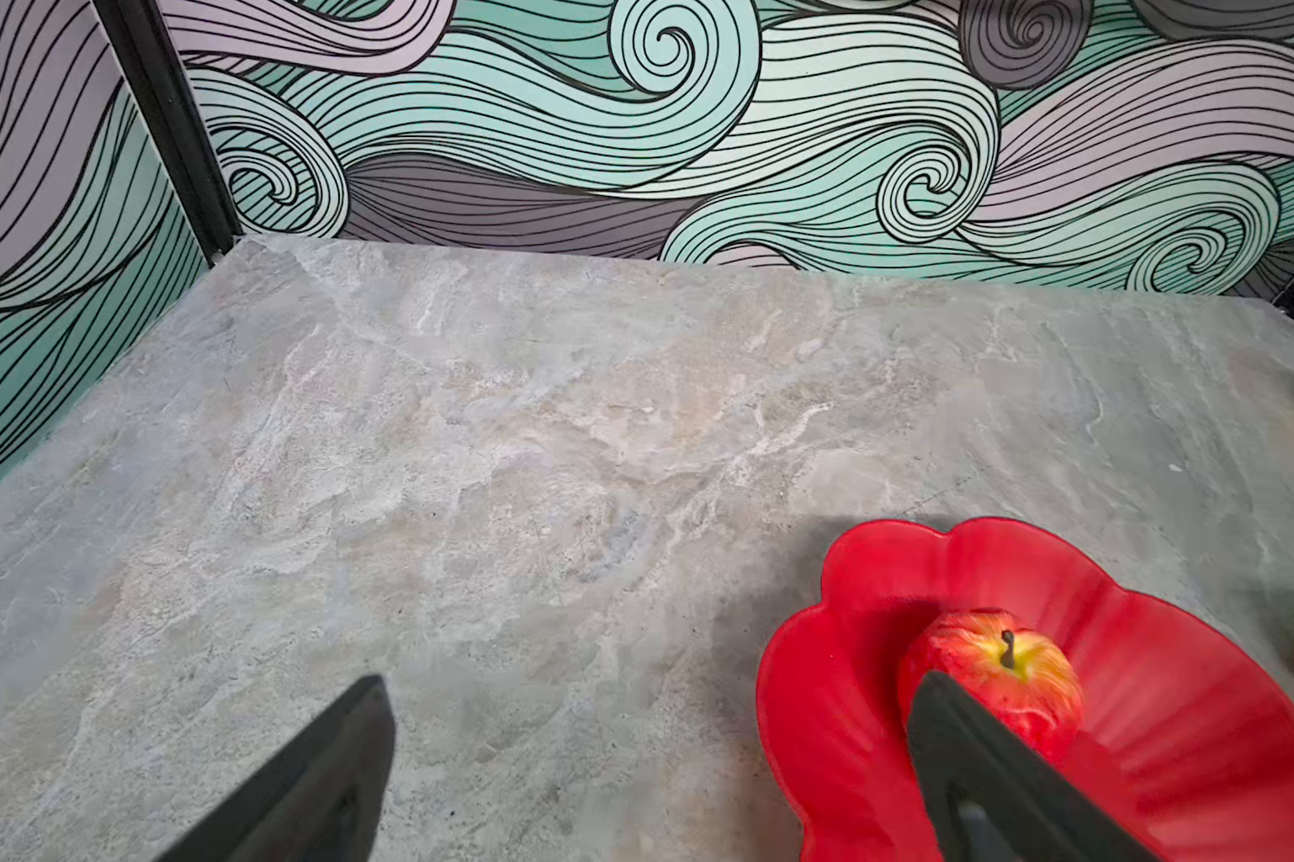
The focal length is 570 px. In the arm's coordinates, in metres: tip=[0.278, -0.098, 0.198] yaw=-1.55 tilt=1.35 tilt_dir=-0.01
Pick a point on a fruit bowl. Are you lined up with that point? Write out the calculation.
Fruit bowl: pixel (1197, 758)
Spot straight below the gripper: below the picture
Offset right in the picture: about 0.277 m
Offset up in the picture: about 0.053 m
Picture right, in the arm's axes = (cos(yaw), sin(yaw)) = (cos(-1.55), sin(-1.55)) = (0.021, -1.000)
Picture up, in the arm's axes = (-sin(yaw), cos(yaw)) = (1.000, 0.021)
Move = offset right * picture right + offset up * picture up = 0.277 * (0.021, -1.000) + 0.053 * (1.000, 0.021) = (0.059, -0.276) m
Target = tip + move = (0.278, -0.098) + (0.059, -0.276) = (0.337, -0.374) m
Length of the move = sqrt(0.059^2 + (-0.276)^2) = 0.282 m
Lined up (within 0.02 m)? 0.282 >= 0.02, so no
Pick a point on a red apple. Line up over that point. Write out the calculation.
Red apple: pixel (1007, 663)
Spot straight below the gripper: below the picture
Offset right in the picture: about 0.166 m
Offset up in the picture: about 0.069 m
Picture right, in the arm's axes = (cos(yaw), sin(yaw)) = (cos(-1.55), sin(-1.55)) = (0.021, -1.000)
Picture up, in the arm's axes = (-sin(yaw), cos(yaw)) = (1.000, 0.021)
Move = offset right * picture right + offset up * picture up = 0.166 * (0.021, -1.000) + 0.069 * (1.000, 0.021) = (0.072, -0.165) m
Target = tip + move = (0.278, -0.098) + (0.072, -0.165) = (0.350, -0.263) m
Length of the move = sqrt(0.072^2 + (-0.165)^2) = 0.180 m
Lined up before the move (within 0.02 m)? 0.180 >= 0.02, so no
